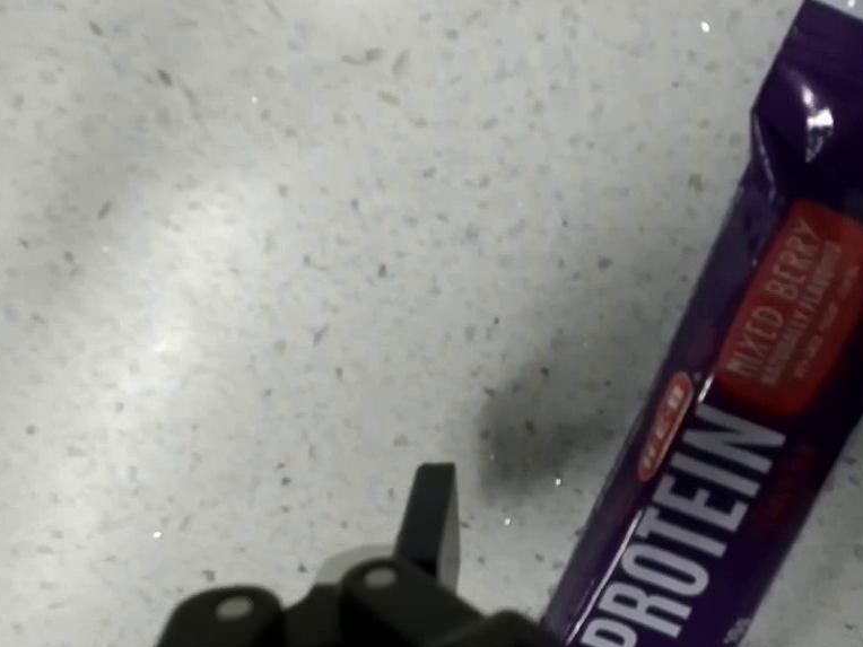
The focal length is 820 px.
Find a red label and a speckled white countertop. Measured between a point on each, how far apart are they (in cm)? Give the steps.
Red label: pixel (805, 329), depth ≈ 14.2 cm
Speckled white countertop: pixel (131, 225), depth ≈ 15.9 cm
Difference across the image ≈ 12.6 cm
Depth difference = 15.9 − 14.2 = 1.7 cm
Straight-line distance = √(difference across the image² + depth difference²) = √(12.6² + 1.7²) = 12.7 cm
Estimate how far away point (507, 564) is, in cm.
18.1
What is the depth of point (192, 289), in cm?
16.3
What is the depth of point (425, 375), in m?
0.167
